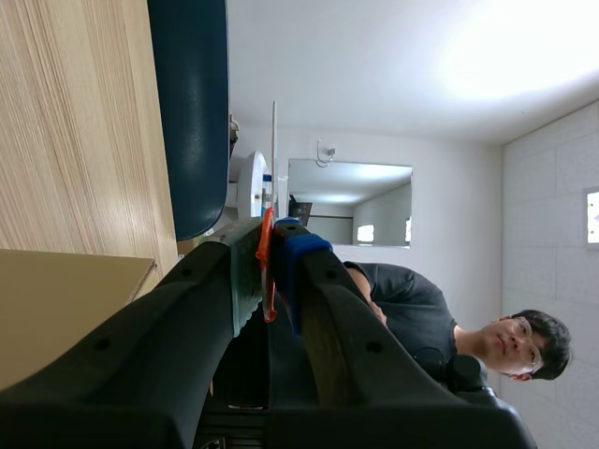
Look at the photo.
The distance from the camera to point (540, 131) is 239.6 cm.
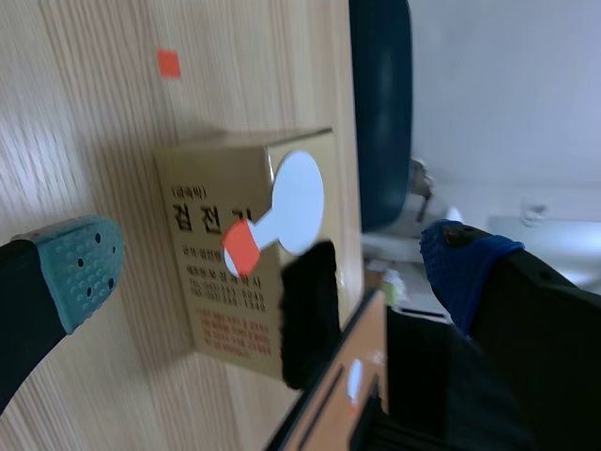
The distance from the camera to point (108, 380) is 25.3 cm.
